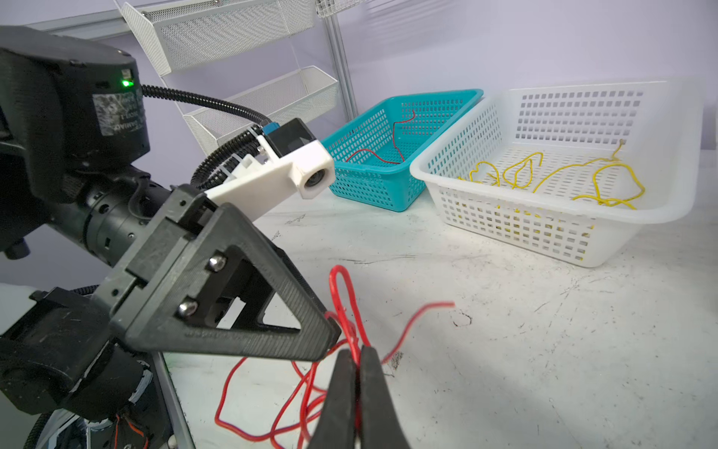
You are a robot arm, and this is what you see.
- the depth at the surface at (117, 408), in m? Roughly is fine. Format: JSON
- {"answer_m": 0.29}
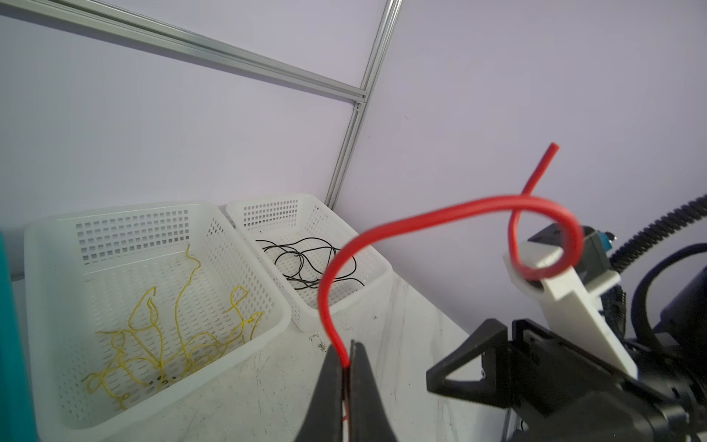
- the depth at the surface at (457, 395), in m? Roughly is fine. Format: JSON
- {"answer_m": 0.20}
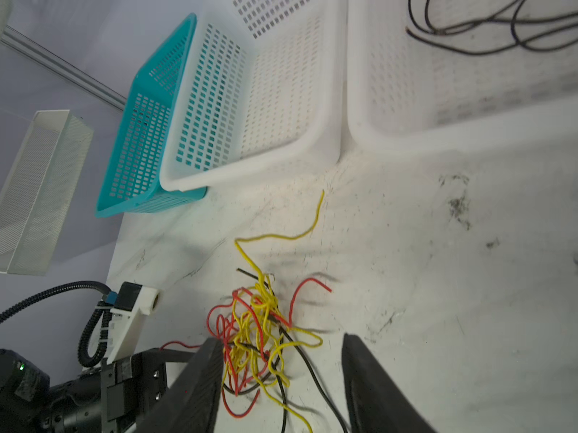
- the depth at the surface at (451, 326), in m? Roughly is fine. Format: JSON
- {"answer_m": 0.20}
